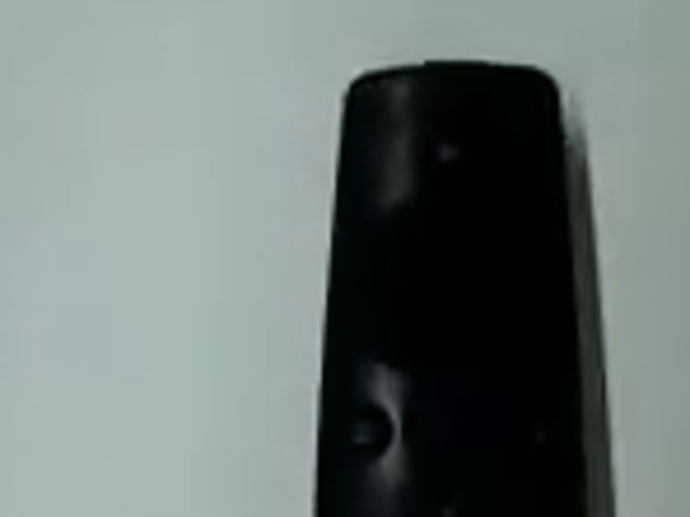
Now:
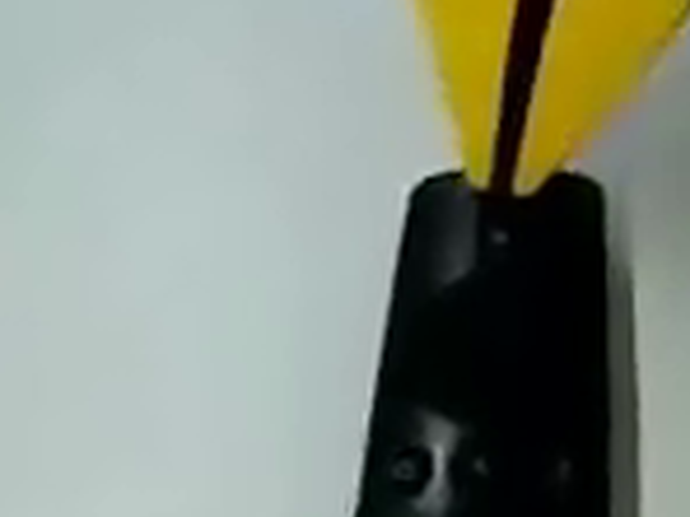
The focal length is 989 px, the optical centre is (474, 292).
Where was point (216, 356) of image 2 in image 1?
[639, 270]
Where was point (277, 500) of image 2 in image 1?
out of view
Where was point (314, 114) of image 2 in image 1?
out of view
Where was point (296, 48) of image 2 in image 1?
out of view
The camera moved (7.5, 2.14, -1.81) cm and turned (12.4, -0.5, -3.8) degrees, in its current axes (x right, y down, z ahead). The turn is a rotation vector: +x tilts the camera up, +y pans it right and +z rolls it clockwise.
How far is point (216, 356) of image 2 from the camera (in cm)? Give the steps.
Match in image 1: (639, 270)
Lens distortion: small
Without the rotation = (639, 270) rotated by (-12.4, 0.5, 3.8) degrees = (645, 498)
Disparity in x = 645 - 216 = 429 px
Pixels from centre = 645 - 474 = 171 px
Depth = (focal length × move right - pixels from centre × move ahead) / disparity = (989 × 7.5 - 171 × (-1.81)) / 429 = (7417.5 - (-309.51)) / 429 = 7727.01 / 429 = 18.0 cm
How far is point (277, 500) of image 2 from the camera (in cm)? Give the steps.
Match in image 1: out of view, so can't triangulate
Estimated depth ≈ 15.8 cm
